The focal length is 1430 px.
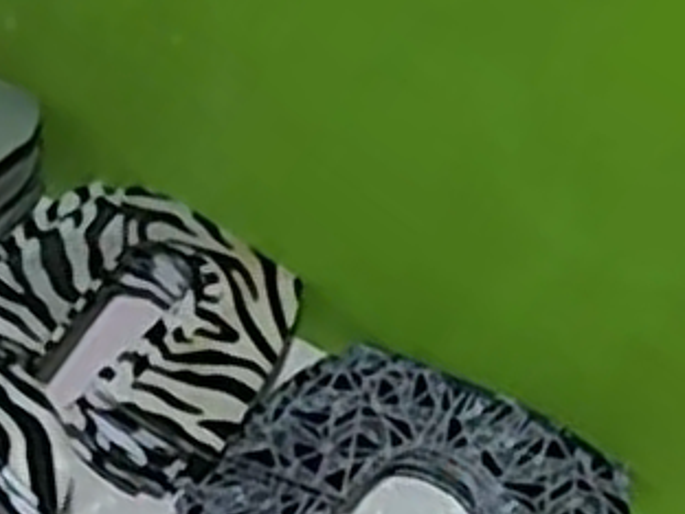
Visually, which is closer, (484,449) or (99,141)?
(484,449)

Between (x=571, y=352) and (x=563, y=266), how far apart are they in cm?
4.5

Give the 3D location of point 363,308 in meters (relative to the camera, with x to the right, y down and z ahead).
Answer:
(0.011, 0.027, 0.764)

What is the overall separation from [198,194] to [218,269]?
54mm

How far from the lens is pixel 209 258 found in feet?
2.455

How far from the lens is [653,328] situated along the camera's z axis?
0.666 metres

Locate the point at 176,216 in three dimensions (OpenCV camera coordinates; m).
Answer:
(-0.089, -0.022, 0.766)

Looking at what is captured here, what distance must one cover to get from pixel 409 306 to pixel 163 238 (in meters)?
0.134

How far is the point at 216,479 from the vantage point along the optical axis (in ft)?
2.256

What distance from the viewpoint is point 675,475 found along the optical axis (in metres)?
0.690

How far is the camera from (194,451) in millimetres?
678

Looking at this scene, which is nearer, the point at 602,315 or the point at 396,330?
the point at 602,315

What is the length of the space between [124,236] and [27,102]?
107mm

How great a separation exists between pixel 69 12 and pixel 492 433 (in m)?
0.302

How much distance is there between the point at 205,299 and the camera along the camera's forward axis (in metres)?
0.734

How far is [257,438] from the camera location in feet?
2.288

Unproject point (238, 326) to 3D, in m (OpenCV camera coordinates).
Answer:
(-0.052, 0.035, 0.721)

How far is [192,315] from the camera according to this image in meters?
0.731

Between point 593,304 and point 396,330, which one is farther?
point 396,330

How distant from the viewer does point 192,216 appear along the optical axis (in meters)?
0.765
